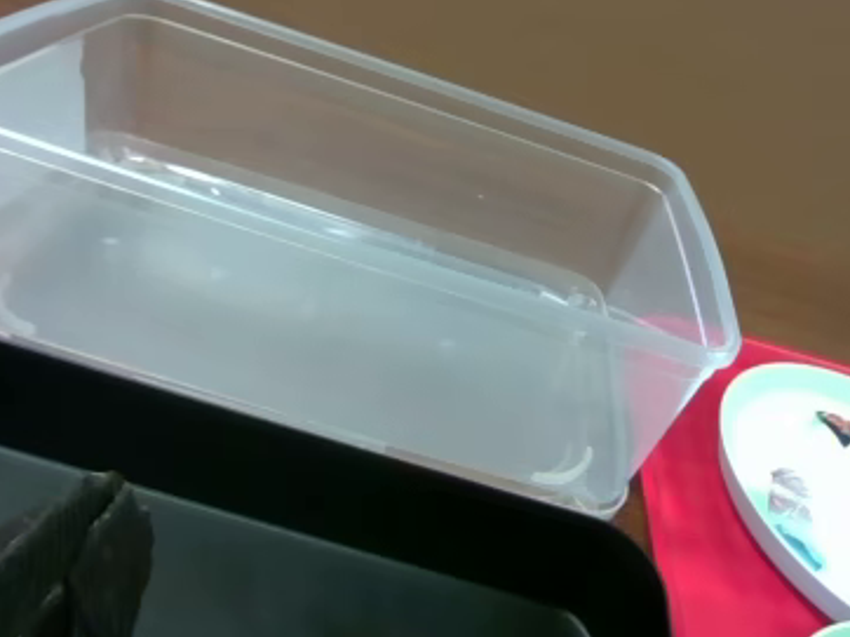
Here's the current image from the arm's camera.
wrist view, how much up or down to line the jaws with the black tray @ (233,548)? Roughly 13.5 cm down.
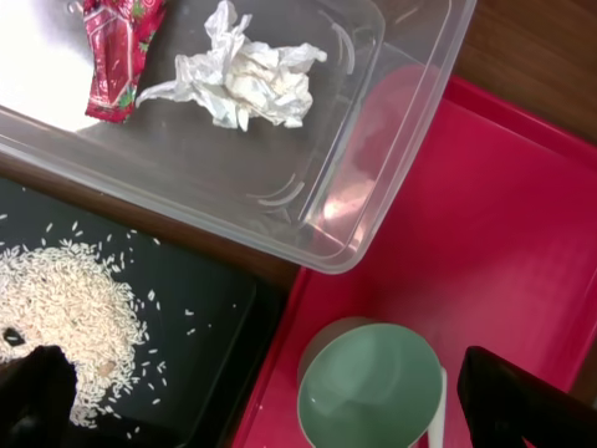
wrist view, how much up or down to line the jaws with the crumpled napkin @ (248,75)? Roughly 4.4 cm up.
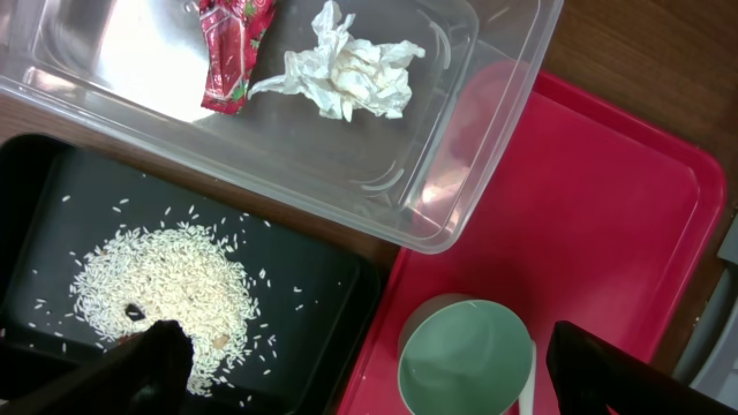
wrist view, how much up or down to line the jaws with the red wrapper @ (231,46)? Roughly 5.9 cm up.
